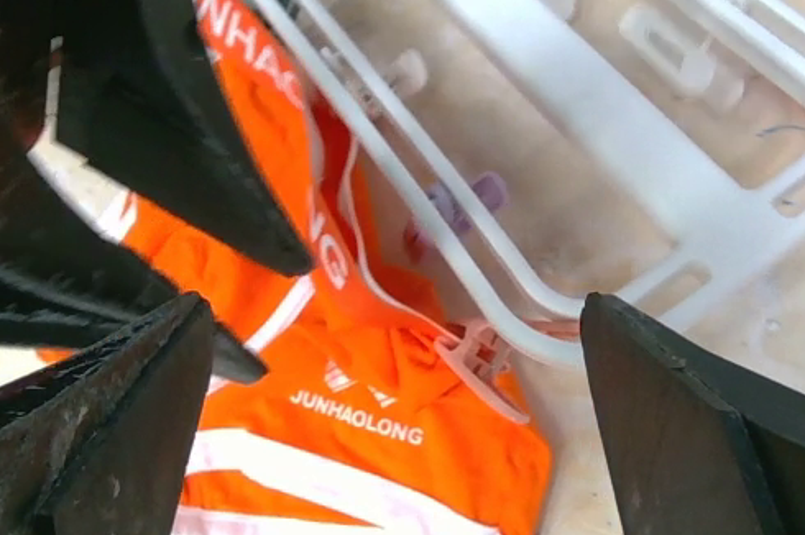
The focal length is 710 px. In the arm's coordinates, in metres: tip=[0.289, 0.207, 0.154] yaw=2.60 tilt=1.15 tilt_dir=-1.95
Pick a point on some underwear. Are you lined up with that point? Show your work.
Underwear: pixel (360, 445)
Where the gripper would land if it went straight down: (497, 336)
Gap right in the picture: about -0.070 m
Gap up in the picture: about -0.040 m
Picture right, in the arm's axes = (cos(yaw), sin(yaw)) = (cos(2.60), sin(2.60)) = (-0.857, 0.516)
Picture up, in the arm's axes = (-sin(yaw), cos(yaw)) = (-0.516, -0.857)
Move = gap right * picture right + gap up * picture up = -0.070 * (-0.857, 0.516) + (-0.040) * (-0.516, -0.857) = (0.081, -0.002) m
New position = tip + move = (0.289, 0.207) + (0.081, -0.002) = (0.370, 0.205) m
Length of the move = sqrt(0.081^2 + (-0.002)^2) = 0.081 m
Lined up (within 0.02 m)? 0.081 >= 0.02, so no
